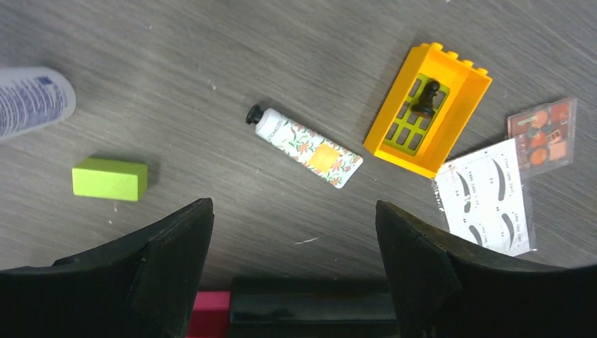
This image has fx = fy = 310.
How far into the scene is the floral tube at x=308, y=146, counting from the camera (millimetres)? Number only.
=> 269
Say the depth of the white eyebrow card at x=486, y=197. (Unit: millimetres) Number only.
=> 321
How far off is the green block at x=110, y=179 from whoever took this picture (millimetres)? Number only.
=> 246
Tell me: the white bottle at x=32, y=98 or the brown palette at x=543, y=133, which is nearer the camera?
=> white bottle
